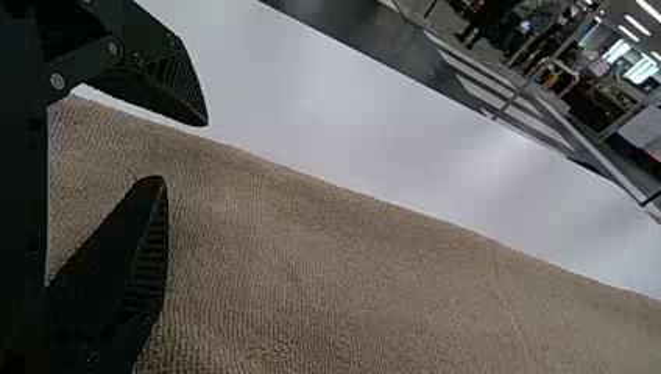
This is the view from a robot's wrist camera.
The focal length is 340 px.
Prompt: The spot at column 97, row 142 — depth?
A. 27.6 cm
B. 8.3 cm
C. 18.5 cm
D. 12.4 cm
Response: C

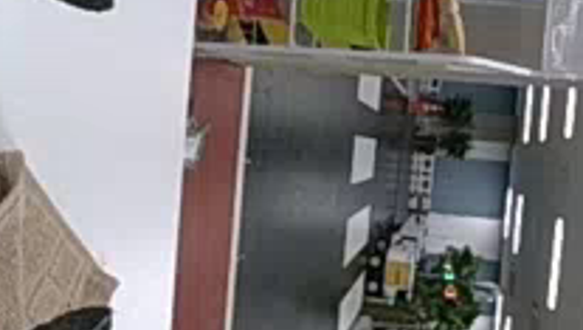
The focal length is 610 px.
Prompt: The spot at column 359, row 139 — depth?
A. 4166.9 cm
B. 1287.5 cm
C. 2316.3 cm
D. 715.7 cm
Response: D

